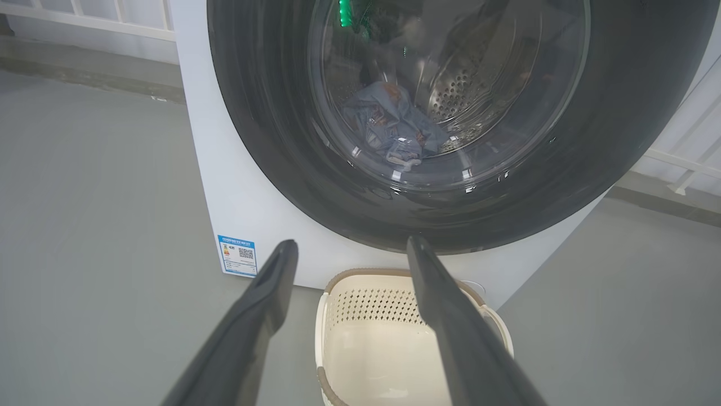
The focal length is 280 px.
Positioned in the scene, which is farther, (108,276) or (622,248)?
(622,248)

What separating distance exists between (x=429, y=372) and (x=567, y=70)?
1.671 ft

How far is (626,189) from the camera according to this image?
3.856ft

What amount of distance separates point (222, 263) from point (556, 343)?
0.699m

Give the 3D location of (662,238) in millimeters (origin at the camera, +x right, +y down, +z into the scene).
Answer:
(1081, 151, 925)

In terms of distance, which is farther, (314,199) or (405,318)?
(405,318)

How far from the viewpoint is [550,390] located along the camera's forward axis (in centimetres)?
48.1

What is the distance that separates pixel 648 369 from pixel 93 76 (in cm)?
175.9

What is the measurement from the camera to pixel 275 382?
0.433 metres

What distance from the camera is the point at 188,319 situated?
18.93 inches

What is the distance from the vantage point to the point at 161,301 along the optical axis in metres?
0.495

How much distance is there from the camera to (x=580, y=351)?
0.550m

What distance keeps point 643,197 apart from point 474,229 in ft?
4.379

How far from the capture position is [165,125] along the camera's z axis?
2.911ft

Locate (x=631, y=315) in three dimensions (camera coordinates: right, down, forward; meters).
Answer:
(0.669, 0.293, 0.640)

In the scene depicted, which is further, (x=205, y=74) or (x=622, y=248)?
(x=622, y=248)

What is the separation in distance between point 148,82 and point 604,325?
150.9 centimetres

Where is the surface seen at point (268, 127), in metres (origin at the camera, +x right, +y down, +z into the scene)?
(-0.105, -0.079, 0.314)

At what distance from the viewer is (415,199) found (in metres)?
0.378

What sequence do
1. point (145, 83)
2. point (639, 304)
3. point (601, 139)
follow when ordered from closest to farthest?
1. point (601, 139)
2. point (639, 304)
3. point (145, 83)

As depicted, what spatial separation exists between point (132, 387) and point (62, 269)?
0.972 feet

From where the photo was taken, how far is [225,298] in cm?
52.1

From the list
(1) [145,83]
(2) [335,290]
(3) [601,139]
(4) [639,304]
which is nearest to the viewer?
(3) [601,139]
